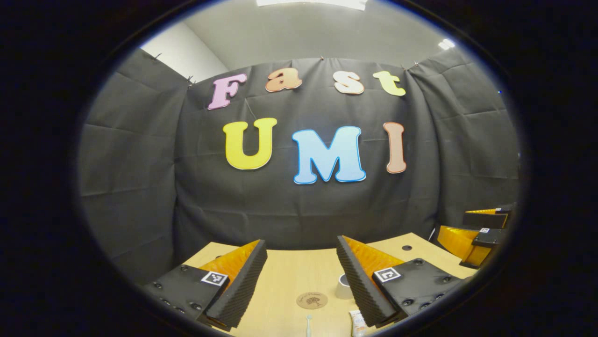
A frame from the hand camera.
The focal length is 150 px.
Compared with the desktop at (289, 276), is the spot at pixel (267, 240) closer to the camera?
No.
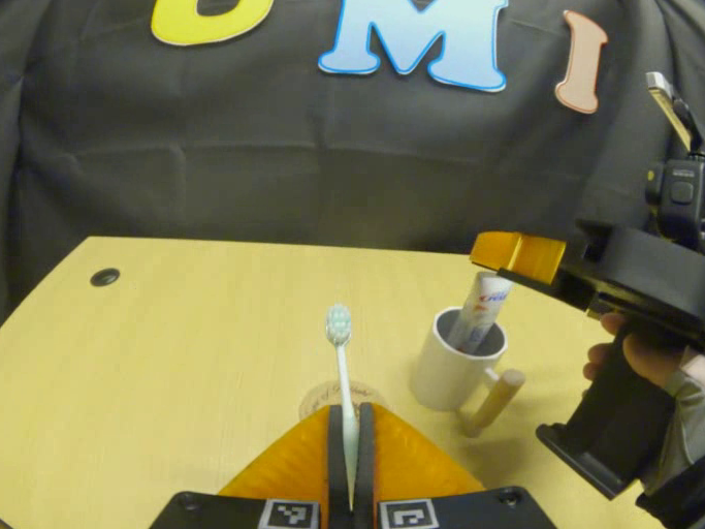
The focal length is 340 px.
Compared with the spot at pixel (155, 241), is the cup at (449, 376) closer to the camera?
Yes.
